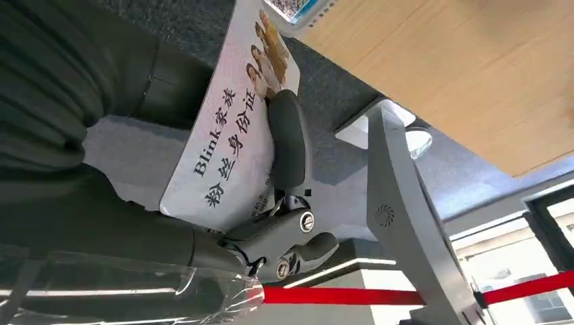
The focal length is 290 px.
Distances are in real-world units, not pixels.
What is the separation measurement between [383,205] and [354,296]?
47.2cm

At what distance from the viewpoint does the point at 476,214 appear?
296.2 centimetres

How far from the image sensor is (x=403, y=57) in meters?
0.225

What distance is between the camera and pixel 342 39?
0.202 m

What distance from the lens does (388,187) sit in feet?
4.016

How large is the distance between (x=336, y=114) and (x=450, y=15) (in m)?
1.248

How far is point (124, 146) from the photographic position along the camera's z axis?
4.708 ft

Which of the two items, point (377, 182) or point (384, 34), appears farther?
point (377, 182)

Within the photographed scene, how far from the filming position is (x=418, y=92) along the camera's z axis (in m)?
0.260

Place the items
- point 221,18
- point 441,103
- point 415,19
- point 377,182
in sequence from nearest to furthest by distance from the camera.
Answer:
point 415,19
point 441,103
point 221,18
point 377,182

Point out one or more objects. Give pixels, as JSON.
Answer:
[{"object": "card", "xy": [229, 121]}]

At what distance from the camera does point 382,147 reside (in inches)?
51.28

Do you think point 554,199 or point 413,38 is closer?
point 413,38

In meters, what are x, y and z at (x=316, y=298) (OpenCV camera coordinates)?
(0.077, 0.359, 0.780)

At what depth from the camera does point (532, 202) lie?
2.797m

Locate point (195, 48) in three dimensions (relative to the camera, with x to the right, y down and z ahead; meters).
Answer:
(-0.312, -0.396, 0.992)

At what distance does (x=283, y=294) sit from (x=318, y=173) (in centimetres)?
123.8
